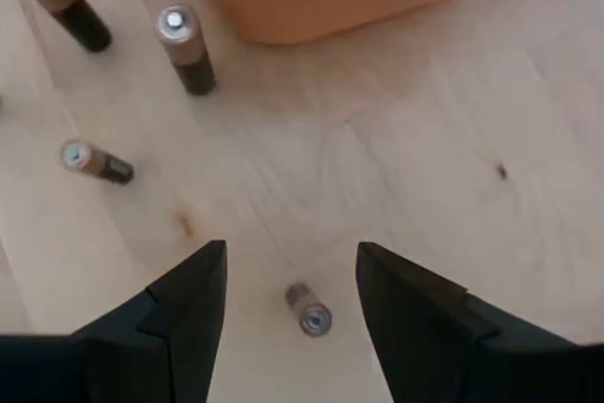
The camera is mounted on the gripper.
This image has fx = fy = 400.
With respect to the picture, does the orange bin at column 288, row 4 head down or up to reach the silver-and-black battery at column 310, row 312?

down

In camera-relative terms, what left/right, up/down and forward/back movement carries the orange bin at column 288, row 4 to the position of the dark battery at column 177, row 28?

left: 1.3 inches / down: 0.5 inches / back: 0.4 inches

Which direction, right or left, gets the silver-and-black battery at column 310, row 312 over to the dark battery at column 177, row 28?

left

